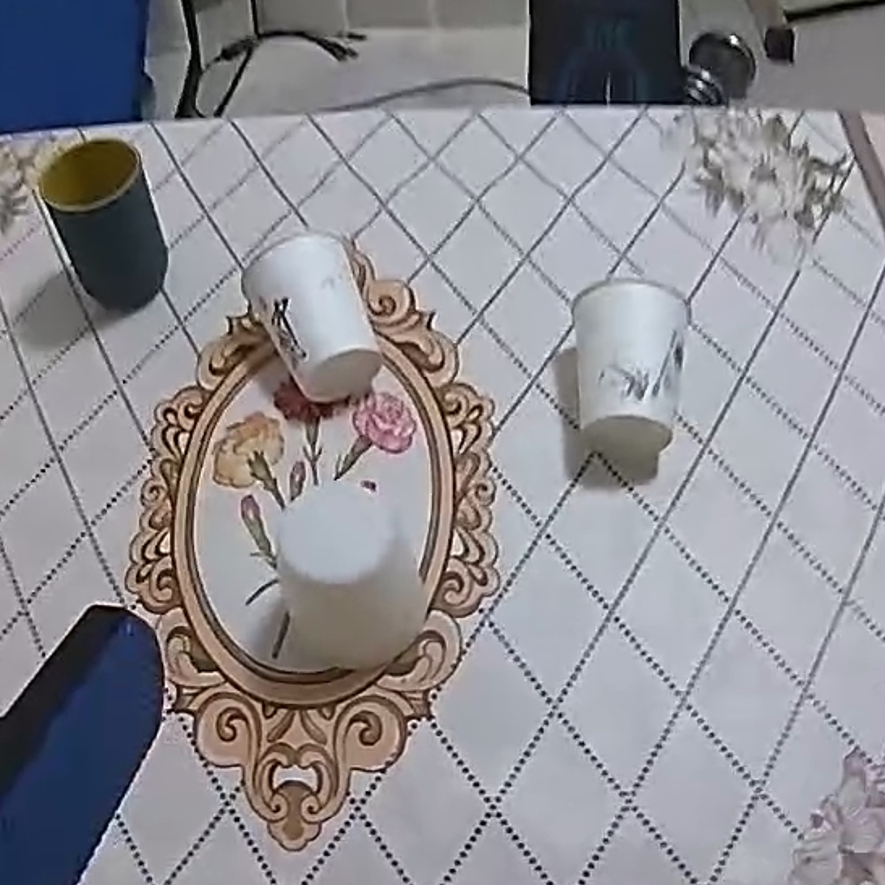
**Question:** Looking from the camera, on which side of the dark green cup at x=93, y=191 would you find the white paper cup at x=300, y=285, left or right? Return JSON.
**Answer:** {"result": "right"}

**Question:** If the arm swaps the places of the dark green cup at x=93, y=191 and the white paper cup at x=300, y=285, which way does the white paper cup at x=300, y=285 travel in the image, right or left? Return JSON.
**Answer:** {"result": "left"}

